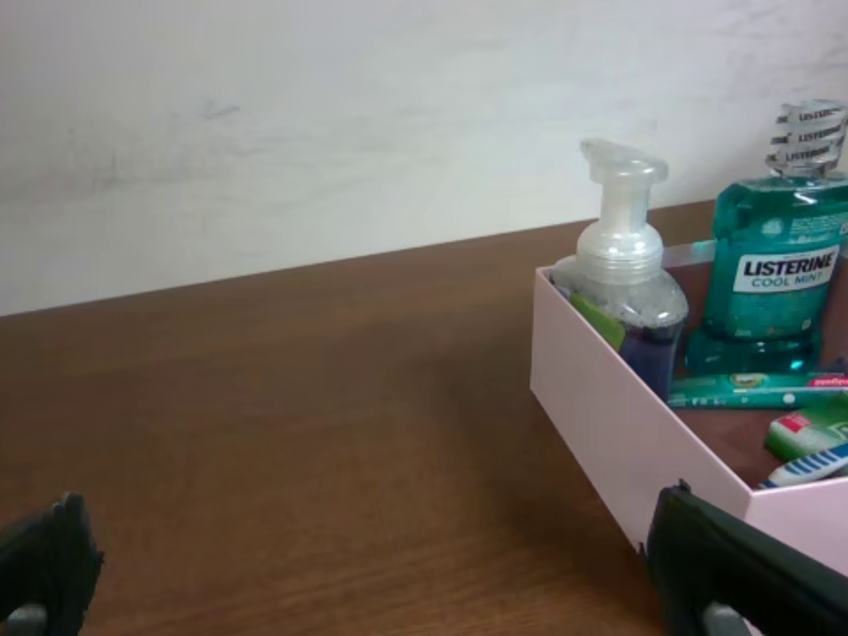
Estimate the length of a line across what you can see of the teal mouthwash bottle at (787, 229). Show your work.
Real span: about 15.9 cm
Edge pixels: (759, 370), (813, 101)
Apparent span = sqrt((813 - 759)^2 + (370 - 101)^2) = 274 px
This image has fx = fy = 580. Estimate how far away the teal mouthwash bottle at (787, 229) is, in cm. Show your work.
Distance from the camera = focal length * real span / apparent span = 580 * 15.9 / 274 = 33.7 cm
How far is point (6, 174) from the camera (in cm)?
53.3
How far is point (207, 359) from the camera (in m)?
0.479
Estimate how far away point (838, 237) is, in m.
0.322
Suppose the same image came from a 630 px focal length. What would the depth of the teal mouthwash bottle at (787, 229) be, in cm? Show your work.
Distance from the camera = focal length * real span / apparent span = 630 * 15.9 / 274 = 36.6 cm
